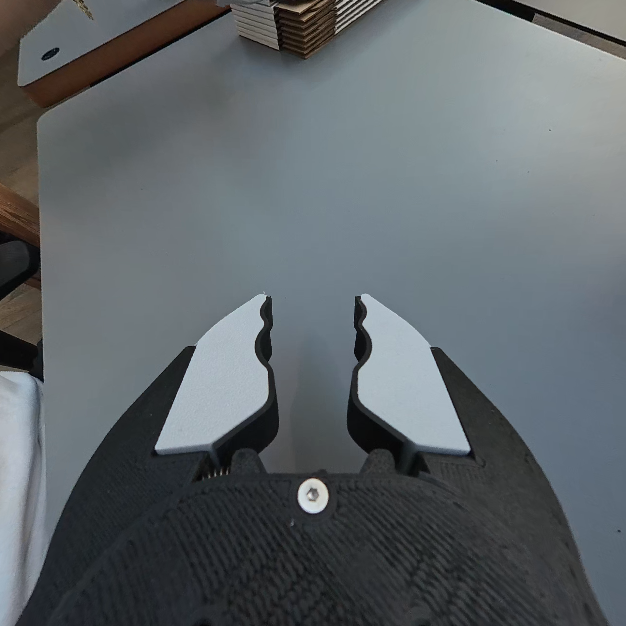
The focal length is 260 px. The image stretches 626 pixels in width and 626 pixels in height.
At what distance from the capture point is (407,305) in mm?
188

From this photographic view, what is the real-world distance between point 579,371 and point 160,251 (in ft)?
1.094

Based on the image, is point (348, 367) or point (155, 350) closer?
point (348, 367)

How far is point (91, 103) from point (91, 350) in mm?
426

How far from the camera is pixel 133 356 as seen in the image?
21.6cm

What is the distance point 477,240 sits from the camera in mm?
196

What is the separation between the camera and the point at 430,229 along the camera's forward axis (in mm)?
207

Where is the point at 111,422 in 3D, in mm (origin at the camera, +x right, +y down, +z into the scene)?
(-151, 82, 198)

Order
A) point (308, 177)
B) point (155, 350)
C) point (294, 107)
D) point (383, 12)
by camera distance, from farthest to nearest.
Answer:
point (383, 12)
point (294, 107)
point (308, 177)
point (155, 350)

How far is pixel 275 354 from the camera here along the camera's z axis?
193mm

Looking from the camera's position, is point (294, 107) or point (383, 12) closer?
point (294, 107)

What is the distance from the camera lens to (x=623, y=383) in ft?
0.480

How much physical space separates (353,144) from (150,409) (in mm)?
283

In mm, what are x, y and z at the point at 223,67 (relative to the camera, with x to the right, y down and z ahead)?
(-126, -345, 368)

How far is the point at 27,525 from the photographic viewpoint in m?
0.195

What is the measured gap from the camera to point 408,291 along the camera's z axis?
192 mm

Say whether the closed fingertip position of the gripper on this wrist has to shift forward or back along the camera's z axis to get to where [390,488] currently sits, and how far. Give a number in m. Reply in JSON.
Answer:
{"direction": "back", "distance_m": 0.094}

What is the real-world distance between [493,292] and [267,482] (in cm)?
19.0

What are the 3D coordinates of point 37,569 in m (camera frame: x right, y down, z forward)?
(-0.195, 0.181, 0.185)

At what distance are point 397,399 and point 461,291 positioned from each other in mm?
142

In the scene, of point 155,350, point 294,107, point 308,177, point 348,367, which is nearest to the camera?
point 348,367

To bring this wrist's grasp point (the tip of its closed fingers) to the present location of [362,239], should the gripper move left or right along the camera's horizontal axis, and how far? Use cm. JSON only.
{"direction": "right", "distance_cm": 4.1}

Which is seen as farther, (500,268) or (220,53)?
(220,53)

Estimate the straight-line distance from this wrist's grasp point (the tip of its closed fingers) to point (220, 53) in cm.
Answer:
46.4

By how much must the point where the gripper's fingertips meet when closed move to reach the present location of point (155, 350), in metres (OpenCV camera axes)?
(-0.129, 0.038, 0.069)

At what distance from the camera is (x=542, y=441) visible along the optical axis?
0.472ft

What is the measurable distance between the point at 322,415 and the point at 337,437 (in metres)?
0.016
